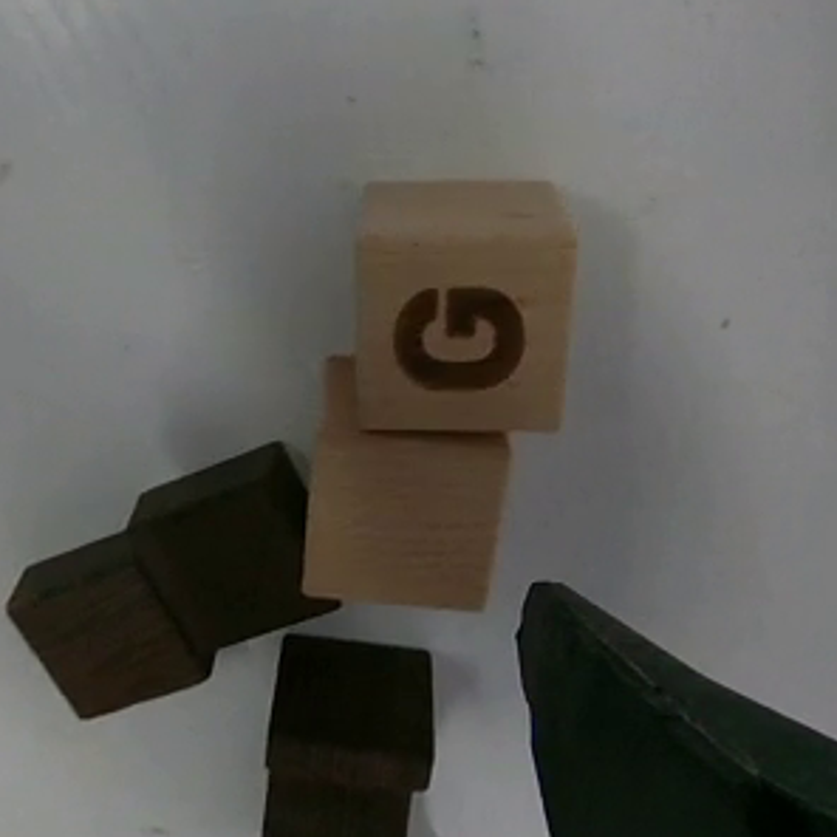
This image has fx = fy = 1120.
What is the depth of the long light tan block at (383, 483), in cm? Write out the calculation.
Actual span ≈ 2.9 cm
Endpoints: (311, 474), (502, 500)
Apparent span = sqrt((502 - 311)^2 + (500 - 474)^2) = 193 px
Depth = focal length * actual span / apparent span = 1120 * 2.9 / 193 = 16.8 cm
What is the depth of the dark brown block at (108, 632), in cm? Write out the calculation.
Actual span ≈ 3.3 cm
Endpoints: (54, 558), (155, 697)
Apparent span = sqrt((155 - 54)^2 + (697 - 558)^2) = 172 px
Depth = focal length * actual span / apparent span = 1120 * 3.3 / 172 = 21.5 cm
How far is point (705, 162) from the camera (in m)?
0.17
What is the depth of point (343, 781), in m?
0.20
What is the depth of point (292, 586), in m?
0.20
